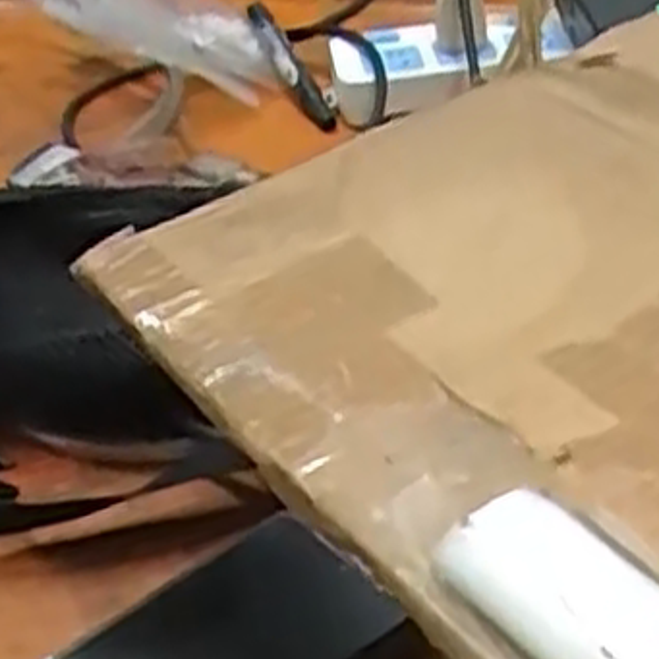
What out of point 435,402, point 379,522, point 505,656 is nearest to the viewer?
point 505,656

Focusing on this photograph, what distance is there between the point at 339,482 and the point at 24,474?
10.39 inches

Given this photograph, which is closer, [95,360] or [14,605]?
[14,605]

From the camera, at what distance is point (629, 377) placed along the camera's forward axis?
0.292m

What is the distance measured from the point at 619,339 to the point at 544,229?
52mm

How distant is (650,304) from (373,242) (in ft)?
0.267

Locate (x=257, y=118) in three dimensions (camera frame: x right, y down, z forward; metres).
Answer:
(-0.040, -0.119, 0.752)

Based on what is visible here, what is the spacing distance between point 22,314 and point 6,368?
22 millimetres

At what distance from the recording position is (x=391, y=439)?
0.286 metres

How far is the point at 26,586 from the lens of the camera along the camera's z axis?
473mm

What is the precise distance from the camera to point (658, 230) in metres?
0.339

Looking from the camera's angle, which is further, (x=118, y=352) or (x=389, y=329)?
(x=118, y=352)

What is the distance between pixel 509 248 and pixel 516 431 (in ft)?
0.255

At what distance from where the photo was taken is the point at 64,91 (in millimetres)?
877

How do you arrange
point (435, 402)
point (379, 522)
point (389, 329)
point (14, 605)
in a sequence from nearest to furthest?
point (379, 522) → point (435, 402) → point (389, 329) → point (14, 605)

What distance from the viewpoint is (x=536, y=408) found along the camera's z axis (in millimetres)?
288

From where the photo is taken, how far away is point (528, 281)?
0.331m

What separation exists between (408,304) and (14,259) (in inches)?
9.32

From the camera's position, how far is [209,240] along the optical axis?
0.379m

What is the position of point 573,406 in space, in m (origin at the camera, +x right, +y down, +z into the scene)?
(0.054, 0.017, 0.288)

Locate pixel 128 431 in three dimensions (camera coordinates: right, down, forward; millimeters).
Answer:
(-79, 41, 527)

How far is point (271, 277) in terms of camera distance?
358 millimetres
